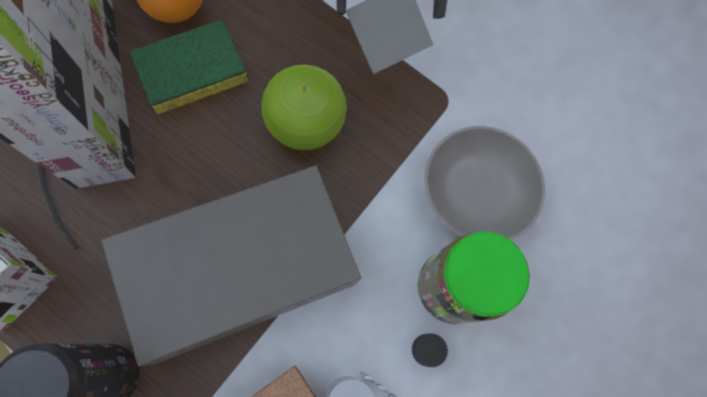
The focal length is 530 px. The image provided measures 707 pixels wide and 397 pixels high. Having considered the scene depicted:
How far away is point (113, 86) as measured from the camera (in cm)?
48.3

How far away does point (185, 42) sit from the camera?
0.513 m

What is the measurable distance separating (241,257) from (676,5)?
56.1 centimetres

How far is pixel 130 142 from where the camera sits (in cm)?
50.5

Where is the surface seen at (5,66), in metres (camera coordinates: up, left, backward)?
(0.074, 0.193, -0.296)

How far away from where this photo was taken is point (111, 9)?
53.7 centimetres

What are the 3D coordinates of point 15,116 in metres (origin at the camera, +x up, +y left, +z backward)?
(0.054, 0.222, -0.348)

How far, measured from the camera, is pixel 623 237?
526 mm

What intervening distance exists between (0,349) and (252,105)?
105.8cm

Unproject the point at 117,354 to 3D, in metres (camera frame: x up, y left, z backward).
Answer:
(-0.123, 0.185, -0.418)

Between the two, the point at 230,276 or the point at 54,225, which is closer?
the point at 230,276

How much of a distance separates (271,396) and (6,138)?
0.895ft

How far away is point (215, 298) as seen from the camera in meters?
0.424

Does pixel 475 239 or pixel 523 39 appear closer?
pixel 475 239

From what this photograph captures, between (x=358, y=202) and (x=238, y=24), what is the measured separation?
0.226m

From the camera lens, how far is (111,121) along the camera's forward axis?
17.90 inches

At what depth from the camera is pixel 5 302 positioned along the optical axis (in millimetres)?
423

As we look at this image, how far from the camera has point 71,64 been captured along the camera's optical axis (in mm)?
381

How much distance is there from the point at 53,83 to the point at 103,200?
0.173 metres

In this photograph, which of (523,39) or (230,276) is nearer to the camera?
(230,276)

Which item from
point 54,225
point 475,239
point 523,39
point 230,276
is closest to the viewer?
point 475,239

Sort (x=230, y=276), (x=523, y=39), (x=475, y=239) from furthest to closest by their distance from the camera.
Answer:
(x=523, y=39), (x=230, y=276), (x=475, y=239)

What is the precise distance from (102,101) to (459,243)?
31.3cm
